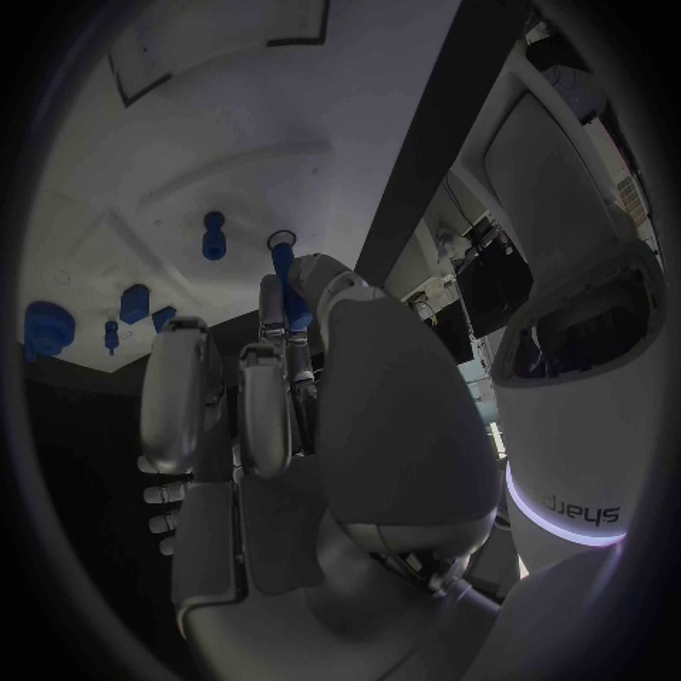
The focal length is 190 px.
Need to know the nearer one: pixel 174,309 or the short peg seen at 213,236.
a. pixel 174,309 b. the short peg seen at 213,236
b.
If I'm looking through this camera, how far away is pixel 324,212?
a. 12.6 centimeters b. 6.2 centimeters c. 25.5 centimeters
a.
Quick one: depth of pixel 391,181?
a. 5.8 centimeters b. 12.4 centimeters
b.
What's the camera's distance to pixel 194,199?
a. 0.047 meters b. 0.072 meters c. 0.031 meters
b.
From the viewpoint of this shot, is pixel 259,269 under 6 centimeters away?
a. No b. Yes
a.
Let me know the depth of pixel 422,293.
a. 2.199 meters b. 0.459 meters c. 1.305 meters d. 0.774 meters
c.
